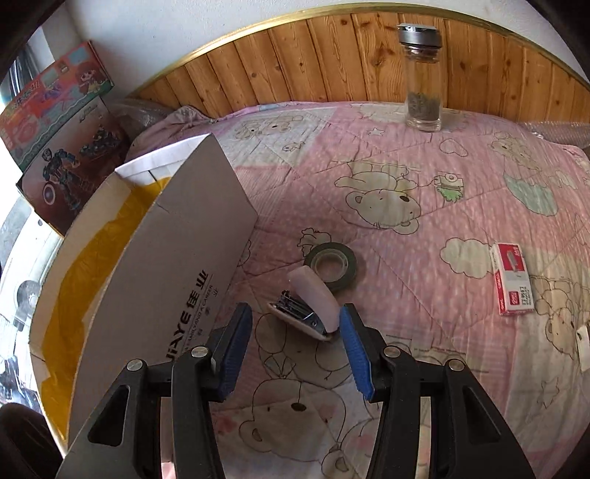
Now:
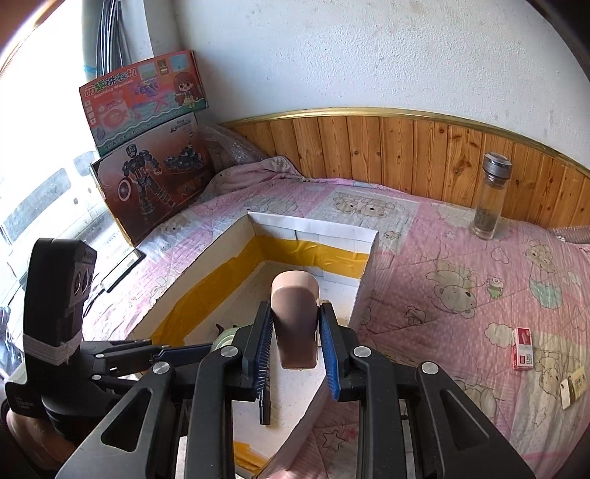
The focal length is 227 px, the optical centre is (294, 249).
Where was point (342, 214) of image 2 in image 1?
[240, 142]
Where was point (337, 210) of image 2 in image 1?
[236, 139]
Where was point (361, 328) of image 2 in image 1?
[237, 270]
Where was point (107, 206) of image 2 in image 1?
[38, 215]
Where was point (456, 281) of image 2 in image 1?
[384, 184]
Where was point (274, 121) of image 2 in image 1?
[169, 74]
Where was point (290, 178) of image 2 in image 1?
[198, 125]
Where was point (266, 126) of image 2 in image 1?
[164, 82]
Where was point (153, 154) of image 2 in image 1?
[68, 150]
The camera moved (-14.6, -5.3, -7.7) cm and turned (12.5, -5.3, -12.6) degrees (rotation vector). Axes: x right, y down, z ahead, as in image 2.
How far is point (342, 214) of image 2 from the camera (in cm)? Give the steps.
Match in image 1: (240, 142)
Lens distortion: too large to triangulate
Depth: about 53.5 cm
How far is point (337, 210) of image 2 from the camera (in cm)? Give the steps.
Match in image 1: (236, 139)
Lens distortion: too large to triangulate
Depth: about 55.4 cm
